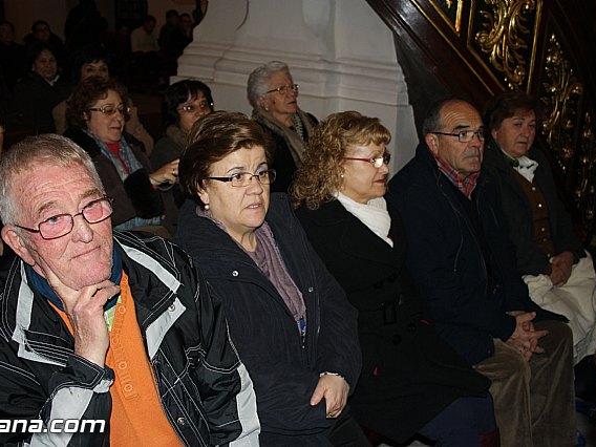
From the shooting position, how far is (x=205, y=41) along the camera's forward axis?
5580 millimetres

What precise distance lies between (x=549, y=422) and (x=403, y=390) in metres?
0.91

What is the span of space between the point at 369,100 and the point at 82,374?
349cm

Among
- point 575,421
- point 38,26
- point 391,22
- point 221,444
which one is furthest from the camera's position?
point 38,26

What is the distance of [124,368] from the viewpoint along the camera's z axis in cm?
187

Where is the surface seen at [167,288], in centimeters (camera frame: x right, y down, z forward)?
(-37, 18, 195)

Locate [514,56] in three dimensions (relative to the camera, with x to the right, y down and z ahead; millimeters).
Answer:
(1348, -1042, 4387)

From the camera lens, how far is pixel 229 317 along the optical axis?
2.28 meters

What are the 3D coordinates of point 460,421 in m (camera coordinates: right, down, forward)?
(0.63, 0.77, 2.74)

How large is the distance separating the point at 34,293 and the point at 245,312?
28.7 inches

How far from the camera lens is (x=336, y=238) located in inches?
112

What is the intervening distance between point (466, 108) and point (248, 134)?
132 centimetres

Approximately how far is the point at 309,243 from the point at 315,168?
0.39 metres

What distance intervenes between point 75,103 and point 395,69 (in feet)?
7.12

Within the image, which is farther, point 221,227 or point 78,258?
point 221,227

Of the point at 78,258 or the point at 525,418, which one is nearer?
the point at 78,258

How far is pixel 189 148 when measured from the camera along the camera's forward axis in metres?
2.44

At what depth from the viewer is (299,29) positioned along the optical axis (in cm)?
497

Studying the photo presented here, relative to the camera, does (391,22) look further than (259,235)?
Yes

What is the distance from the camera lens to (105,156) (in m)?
3.48

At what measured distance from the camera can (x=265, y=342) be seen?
92.3 inches

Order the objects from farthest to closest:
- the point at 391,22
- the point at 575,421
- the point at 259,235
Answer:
the point at 391,22
the point at 575,421
the point at 259,235

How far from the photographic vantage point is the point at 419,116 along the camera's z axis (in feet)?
15.2
